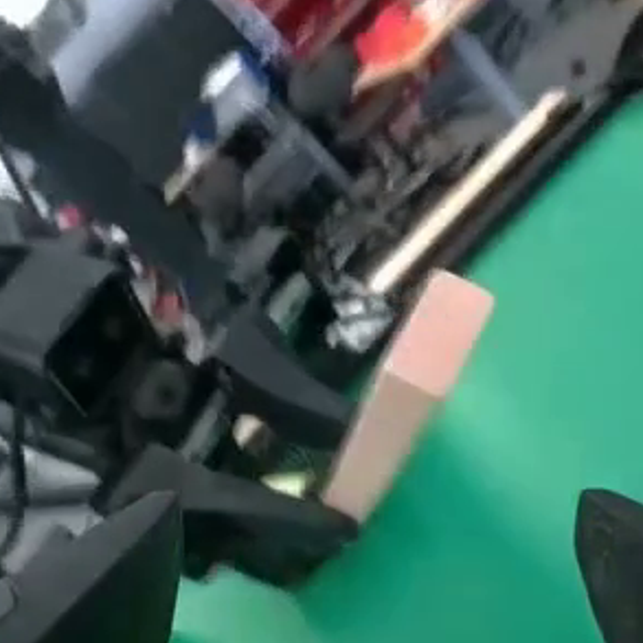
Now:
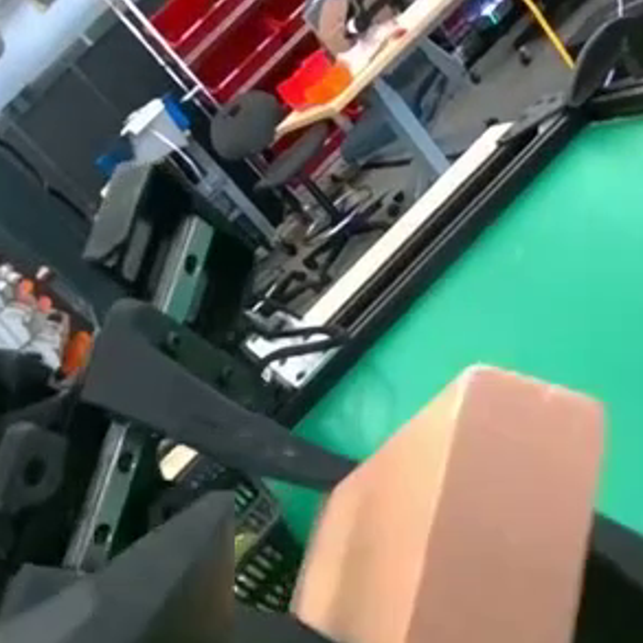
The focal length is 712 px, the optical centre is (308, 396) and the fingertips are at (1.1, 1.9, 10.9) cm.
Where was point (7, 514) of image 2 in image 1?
[144, 420]
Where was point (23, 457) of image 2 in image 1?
[163, 384]
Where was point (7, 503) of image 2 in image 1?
[146, 412]
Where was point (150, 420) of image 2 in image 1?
[250, 377]
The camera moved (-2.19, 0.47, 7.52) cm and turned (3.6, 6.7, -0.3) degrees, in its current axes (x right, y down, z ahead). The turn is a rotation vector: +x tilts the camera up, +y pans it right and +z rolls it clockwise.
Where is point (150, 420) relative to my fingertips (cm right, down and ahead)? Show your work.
Match in image 1: (250, 377)
Lens distortion: too large to triangulate
Estimated depth ≈ 17.4 cm
Right of the camera = (x - centre x) · depth / focal length = (150 - 308) · 17.4 / 712 = -3.9 cm
Down from the camera = (y - centre y) · depth / focal length = (420 - 396) · 17.4 / 712 = 0.6 cm
From the fingertips = (right, down, depth) - fingertips = (-3.9, 0.6, 17.4) - (1.1, 1.9, 10.9) = (-5.0, -1.3, 6.5) cm
Between the fingers? no
